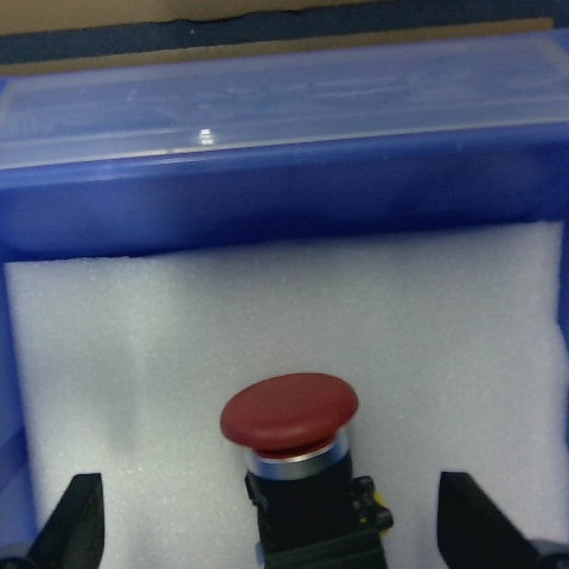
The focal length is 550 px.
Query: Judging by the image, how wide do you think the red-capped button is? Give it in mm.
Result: Best guess: 37 millimeters.
